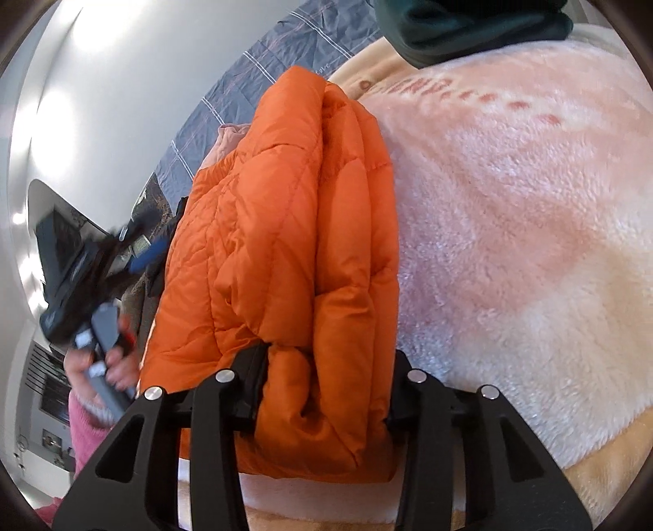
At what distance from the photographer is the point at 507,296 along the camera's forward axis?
76 millimetres

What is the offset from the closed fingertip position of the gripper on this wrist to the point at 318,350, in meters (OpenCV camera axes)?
(-0.003, -0.008, -0.050)

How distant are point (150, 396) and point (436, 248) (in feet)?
0.43

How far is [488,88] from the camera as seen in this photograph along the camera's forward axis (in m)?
0.11

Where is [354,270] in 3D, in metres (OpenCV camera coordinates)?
(0.011, 0.002, 0.086)

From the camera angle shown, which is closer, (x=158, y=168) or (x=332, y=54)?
(x=332, y=54)

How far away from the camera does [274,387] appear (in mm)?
75

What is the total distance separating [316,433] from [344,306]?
0.141 ft

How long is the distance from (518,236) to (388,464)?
104 mm

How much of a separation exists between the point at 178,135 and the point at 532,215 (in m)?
1.45

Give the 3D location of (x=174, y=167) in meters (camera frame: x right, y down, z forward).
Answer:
(-0.804, -0.522, 1.113)

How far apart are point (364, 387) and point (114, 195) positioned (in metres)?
2.02

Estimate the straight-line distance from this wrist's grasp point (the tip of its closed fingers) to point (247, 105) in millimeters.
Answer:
1123

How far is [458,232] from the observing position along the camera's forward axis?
0.337 feet

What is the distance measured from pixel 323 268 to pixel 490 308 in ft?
0.22

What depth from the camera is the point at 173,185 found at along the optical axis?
1.15 metres

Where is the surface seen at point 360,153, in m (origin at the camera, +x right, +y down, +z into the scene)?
(0.018, -0.054, 0.112)

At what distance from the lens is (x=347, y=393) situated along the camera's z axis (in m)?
0.07

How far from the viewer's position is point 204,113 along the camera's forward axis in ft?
3.18

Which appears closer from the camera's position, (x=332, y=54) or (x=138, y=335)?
(x=138, y=335)

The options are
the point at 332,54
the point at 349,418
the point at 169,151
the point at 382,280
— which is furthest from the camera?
the point at 169,151

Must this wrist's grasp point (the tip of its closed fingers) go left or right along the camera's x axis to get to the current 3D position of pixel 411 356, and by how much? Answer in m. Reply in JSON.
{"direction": "right", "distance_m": 0.037}

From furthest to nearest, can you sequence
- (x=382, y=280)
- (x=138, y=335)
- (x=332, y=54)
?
1. (x=332, y=54)
2. (x=138, y=335)
3. (x=382, y=280)

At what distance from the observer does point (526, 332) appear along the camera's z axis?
6.4 centimetres

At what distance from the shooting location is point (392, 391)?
0.07m

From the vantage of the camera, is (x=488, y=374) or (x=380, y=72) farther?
(x=380, y=72)

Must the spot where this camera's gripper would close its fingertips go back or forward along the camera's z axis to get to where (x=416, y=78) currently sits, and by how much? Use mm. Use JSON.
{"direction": "forward", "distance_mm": 62}
